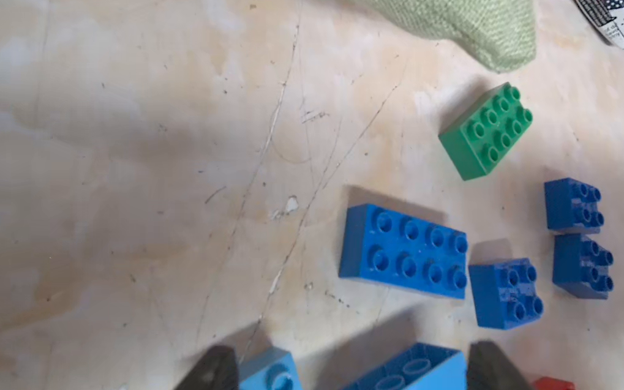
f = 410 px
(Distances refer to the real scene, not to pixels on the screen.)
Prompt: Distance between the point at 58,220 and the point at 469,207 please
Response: 20.8 cm

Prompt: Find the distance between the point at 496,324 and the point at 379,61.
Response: 15.2 cm

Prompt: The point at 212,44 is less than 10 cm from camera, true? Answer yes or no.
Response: no

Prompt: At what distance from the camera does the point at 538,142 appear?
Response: 29.3 cm

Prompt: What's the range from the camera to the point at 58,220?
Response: 15.7 cm

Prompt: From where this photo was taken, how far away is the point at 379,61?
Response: 23.4 cm

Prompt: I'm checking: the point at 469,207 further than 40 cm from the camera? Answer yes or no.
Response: no

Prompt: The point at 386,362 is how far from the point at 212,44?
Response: 16.2 cm

